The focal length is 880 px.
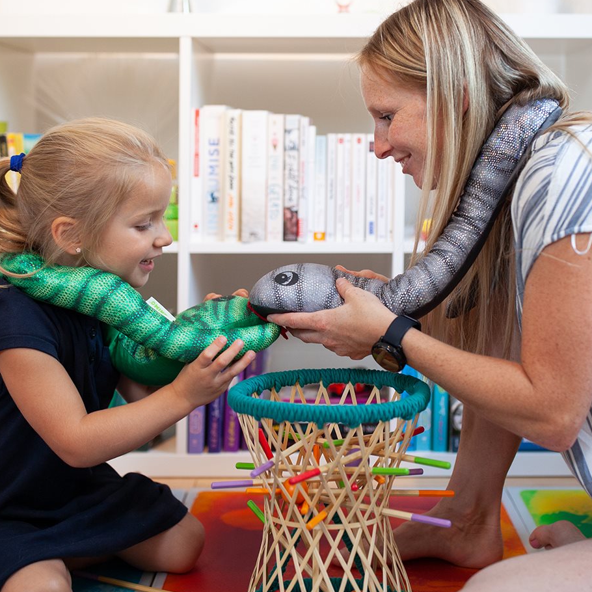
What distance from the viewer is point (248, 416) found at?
1032 mm

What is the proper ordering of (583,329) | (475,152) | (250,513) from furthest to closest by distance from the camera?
(250,513)
(475,152)
(583,329)

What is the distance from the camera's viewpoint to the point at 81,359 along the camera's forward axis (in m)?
1.26

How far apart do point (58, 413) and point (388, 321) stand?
434mm

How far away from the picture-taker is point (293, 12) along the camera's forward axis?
6.81ft

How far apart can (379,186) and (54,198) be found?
84cm

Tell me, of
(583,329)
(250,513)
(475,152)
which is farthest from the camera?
(250,513)

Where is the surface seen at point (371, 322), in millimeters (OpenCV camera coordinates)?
(92, 33, 1067)

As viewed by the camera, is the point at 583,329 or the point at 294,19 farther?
the point at 294,19

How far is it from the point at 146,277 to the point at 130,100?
3.04 ft

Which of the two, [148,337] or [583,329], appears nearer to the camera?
[583,329]

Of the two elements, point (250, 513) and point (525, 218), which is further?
point (250, 513)

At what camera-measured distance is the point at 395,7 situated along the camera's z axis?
79.0 inches

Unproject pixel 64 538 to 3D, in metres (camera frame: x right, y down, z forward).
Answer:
(-0.32, 0.33, 1.22)

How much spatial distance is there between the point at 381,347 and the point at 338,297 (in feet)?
0.34

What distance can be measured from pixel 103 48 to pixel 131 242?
0.88 m

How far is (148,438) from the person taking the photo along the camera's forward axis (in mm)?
1171

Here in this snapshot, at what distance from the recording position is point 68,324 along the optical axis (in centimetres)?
124

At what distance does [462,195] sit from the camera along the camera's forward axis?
3.74ft

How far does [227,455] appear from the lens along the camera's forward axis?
188 cm

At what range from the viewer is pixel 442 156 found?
3.72ft

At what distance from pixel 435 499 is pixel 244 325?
59cm

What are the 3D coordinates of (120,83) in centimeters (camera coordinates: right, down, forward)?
(-42, -51, 211)
